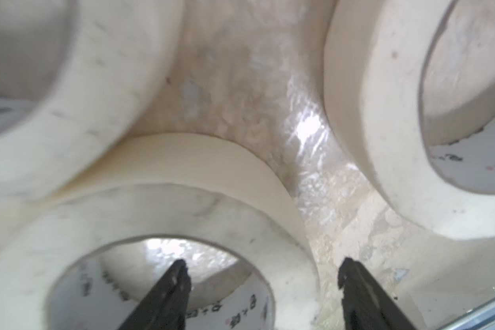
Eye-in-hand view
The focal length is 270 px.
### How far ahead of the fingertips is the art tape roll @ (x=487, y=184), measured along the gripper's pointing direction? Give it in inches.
0.8in

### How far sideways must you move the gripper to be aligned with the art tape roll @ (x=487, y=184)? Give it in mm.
right: 83mm

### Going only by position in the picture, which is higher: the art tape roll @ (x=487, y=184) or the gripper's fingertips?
the art tape roll @ (x=487, y=184)

